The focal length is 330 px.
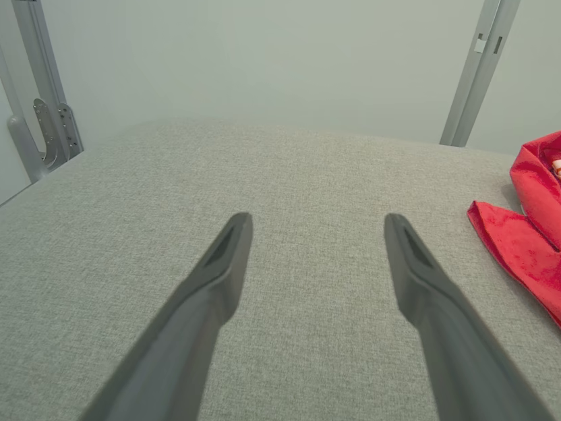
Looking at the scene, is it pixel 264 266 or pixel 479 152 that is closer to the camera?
pixel 264 266

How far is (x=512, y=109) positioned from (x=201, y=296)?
90.5 centimetres

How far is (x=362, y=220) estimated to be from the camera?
30.0 centimetres

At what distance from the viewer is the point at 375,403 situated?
18.3cm

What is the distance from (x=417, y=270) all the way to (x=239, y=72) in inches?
31.04

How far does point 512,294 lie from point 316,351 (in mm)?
159

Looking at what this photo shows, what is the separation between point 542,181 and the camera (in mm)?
310

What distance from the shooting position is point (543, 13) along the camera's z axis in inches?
24.15

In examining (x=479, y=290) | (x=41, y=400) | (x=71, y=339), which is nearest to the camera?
(x=41, y=400)

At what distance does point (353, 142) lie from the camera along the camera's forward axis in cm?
45.3

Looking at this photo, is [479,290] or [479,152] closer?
[479,290]

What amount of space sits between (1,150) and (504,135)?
117.3 cm

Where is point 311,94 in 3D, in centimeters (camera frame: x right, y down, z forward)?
(7.5, -27.9, 77.9)

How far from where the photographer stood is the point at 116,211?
1.011 feet

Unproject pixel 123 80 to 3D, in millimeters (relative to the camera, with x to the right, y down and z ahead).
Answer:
(-387, -323, 834)

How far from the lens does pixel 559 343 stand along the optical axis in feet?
0.672

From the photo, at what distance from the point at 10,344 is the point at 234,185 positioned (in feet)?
0.684

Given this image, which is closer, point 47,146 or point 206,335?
point 206,335

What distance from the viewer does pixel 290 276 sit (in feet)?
0.811

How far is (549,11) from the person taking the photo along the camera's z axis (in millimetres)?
610

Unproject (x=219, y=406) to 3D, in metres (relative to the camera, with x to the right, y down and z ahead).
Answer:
(-0.033, 0.107, 0.182)

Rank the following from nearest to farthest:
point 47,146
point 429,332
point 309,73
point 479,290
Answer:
point 429,332, point 479,290, point 309,73, point 47,146

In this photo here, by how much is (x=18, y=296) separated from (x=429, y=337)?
26.9cm
